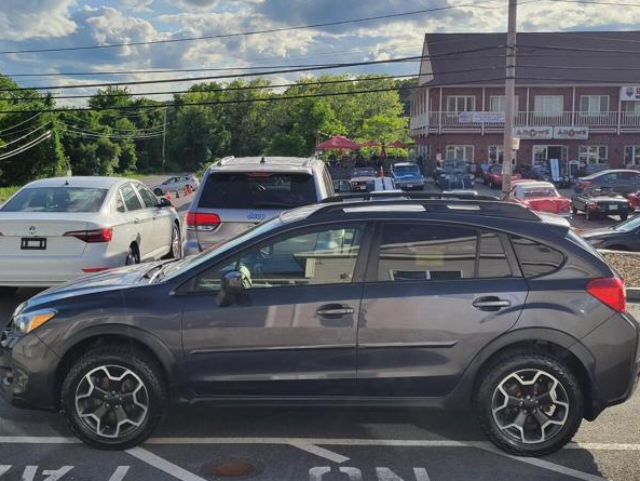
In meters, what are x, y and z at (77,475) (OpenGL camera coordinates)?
(-1.48, -1.42, -4.28)

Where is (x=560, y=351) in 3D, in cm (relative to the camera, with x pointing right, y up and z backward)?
(155, -71, -450)

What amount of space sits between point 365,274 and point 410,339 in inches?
20.1

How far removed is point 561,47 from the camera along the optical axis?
51166 millimetres

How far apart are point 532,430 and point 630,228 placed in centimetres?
1164

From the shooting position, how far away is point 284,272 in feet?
15.4

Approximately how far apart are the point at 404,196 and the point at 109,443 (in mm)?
2877

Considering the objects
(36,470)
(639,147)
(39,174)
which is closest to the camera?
(36,470)

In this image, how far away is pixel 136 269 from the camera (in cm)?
535

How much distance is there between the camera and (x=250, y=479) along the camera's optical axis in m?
4.23

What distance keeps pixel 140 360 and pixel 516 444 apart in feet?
8.17

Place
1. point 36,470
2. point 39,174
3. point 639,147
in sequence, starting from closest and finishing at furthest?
1. point 36,470
2. point 639,147
3. point 39,174

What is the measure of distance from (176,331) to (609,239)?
12295mm

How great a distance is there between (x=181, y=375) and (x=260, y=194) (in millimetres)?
3585

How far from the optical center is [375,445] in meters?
4.75

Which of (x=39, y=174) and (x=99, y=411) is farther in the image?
(x=39, y=174)

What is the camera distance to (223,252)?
4.71m

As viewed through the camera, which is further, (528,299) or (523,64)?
(523,64)

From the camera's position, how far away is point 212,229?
773 cm

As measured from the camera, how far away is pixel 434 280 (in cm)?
454

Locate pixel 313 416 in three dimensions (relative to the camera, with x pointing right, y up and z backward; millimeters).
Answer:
(-49, -1328, -5297)

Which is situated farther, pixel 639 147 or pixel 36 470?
pixel 639 147

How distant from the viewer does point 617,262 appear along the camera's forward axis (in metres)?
12.8
